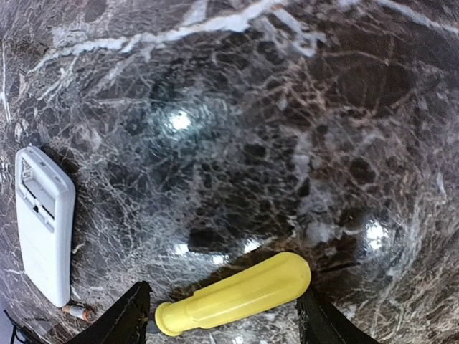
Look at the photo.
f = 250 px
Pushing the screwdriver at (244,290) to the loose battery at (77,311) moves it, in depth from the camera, farther
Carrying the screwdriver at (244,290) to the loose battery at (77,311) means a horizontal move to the left in the frame.
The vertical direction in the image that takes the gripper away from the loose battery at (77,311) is up.
